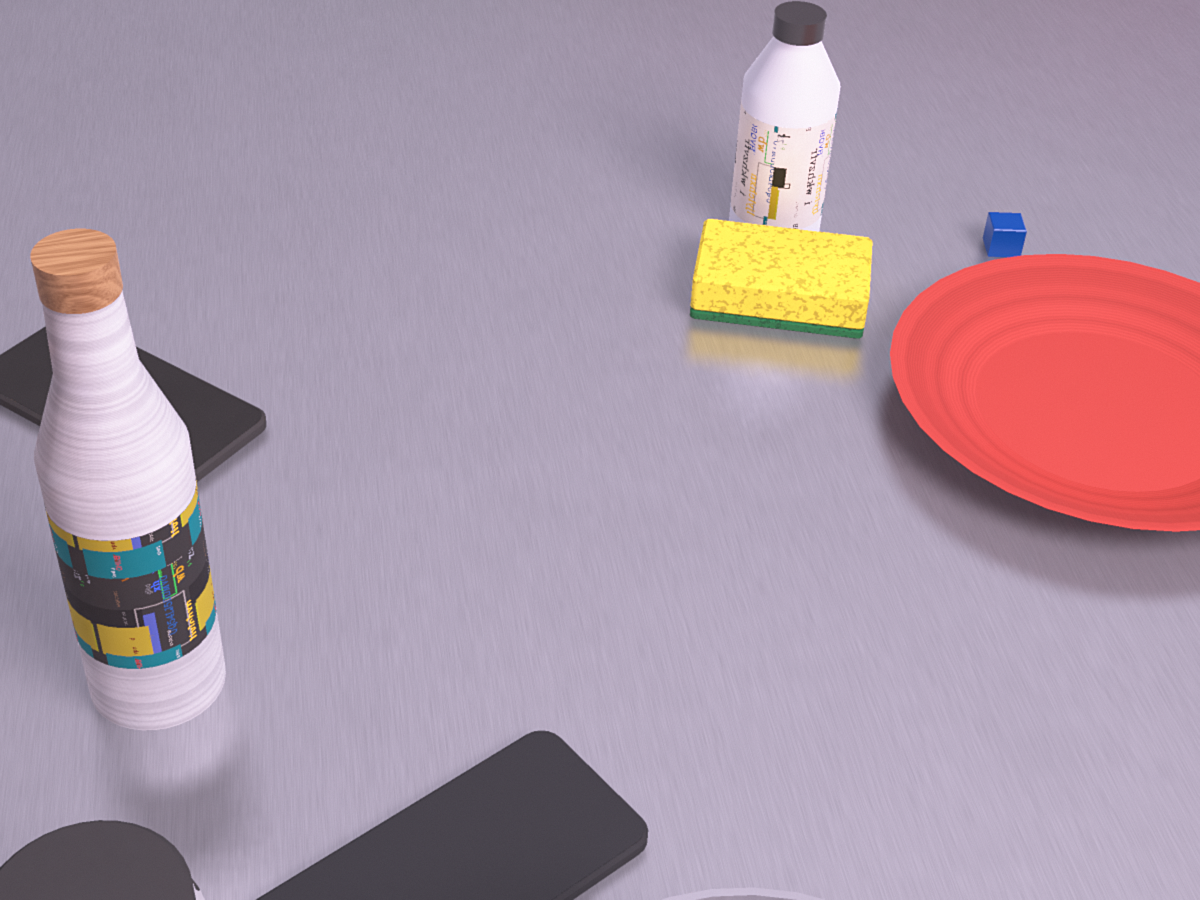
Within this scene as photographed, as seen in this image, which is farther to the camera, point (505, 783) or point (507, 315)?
point (507, 315)

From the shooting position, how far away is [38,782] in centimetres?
71.6

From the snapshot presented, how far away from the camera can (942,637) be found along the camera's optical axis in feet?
2.623

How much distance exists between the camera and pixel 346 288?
3.260 feet

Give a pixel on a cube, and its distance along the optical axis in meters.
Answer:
(1004,234), 1.033 meters

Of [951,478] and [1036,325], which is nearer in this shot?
[951,478]

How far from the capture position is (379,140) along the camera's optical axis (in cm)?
112.2

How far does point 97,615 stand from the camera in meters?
0.694

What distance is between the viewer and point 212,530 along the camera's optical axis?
0.835 metres

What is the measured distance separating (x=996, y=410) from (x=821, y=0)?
0.502 metres

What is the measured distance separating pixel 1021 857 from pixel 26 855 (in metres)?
0.399

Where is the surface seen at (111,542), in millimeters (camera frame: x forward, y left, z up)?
(665, 192, -36)

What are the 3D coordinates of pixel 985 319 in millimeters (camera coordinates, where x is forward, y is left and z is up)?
(976, -223, 75)

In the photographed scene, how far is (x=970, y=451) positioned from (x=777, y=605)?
0.146 meters

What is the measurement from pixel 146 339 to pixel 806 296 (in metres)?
0.373

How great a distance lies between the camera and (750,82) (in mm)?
987

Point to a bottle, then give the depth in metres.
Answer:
[121, 500], 0.652 metres

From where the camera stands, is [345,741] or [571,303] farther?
[571,303]

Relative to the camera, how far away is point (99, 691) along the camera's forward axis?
73.2 cm
